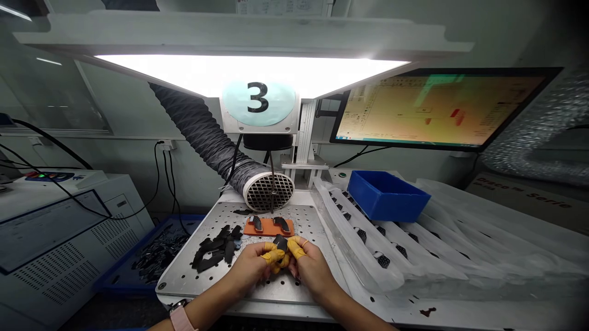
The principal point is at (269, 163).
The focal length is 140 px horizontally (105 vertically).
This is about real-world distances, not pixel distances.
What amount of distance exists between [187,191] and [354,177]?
129.4 centimetres

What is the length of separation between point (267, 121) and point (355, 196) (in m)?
0.420

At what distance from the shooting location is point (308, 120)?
0.478 m

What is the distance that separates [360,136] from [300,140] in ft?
0.626

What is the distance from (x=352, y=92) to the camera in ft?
1.335

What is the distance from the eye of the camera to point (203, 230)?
1.198 ft

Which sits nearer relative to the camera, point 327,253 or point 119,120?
point 327,253

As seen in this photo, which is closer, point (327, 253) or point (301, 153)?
point (327, 253)

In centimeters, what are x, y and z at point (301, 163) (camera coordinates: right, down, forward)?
(12.3, 0.1, 55.4)

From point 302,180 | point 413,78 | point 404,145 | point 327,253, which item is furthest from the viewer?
point 302,180

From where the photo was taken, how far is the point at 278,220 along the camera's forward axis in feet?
1.245

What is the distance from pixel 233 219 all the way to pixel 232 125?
1.168 ft

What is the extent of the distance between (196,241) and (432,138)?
29.78 inches

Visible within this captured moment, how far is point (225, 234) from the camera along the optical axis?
34.5cm

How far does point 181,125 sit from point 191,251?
1.691 feet

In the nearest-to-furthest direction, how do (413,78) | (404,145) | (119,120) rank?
1. (413,78)
2. (404,145)
3. (119,120)

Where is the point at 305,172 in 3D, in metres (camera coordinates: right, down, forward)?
(0.172, 0.057, 0.690)

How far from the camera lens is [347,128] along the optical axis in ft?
1.508

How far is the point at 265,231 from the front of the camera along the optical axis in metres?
0.354

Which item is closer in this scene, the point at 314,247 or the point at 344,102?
the point at 314,247

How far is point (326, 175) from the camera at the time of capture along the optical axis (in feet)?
2.381

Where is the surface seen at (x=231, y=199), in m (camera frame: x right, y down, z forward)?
(-0.137, 0.173, 0.521)

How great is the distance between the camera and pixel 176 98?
1.632ft
